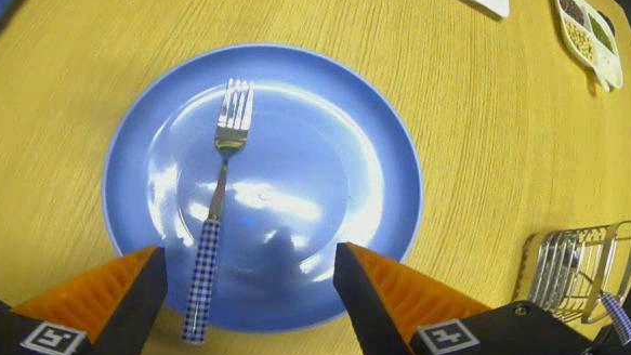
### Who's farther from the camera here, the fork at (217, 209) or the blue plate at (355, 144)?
the blue plate

